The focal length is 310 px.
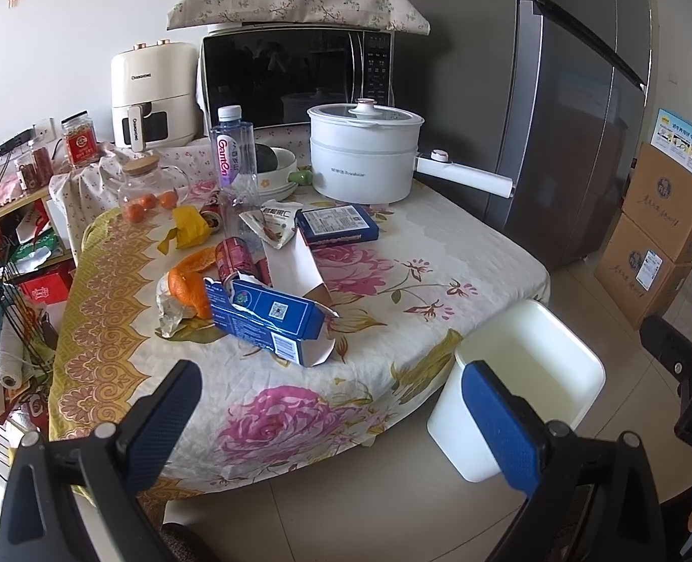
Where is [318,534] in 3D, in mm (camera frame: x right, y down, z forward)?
(-40, 433, 397)

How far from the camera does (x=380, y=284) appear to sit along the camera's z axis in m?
0.423

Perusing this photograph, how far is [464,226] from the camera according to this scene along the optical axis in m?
0.565

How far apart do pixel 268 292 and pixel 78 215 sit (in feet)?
2.216

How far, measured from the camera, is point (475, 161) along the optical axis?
695mm

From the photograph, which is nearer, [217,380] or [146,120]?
[217,380]

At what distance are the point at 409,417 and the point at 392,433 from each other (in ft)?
0.167

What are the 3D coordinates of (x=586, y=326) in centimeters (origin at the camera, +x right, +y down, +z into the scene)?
(77.3, 14.9, 76.6)

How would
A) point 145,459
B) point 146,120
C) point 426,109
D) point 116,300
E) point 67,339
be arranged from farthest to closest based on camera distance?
1. point 426,109
2. point 146,120
3. point 116,300
4. point 67,339
5. point 145,459

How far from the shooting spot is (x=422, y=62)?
746 millimetres

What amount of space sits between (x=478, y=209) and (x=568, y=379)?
0.477 metres

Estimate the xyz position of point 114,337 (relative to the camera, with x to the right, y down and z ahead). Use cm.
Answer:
(-30.0, 7.5, 31.6)

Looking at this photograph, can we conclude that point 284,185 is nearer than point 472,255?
No

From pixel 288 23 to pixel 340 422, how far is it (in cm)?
74.5

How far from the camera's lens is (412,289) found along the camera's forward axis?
16.42 inches

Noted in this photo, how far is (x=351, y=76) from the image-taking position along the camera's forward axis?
62.5 cm

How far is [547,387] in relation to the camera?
1.547 feet

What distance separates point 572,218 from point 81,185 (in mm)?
1413

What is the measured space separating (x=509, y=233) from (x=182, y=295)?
70.3 cm

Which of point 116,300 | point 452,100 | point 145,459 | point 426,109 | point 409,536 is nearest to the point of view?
point 145,459

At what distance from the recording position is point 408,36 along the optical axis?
0.746 meters

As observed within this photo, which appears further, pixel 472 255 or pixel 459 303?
pixel 472 255

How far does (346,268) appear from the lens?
447 mm
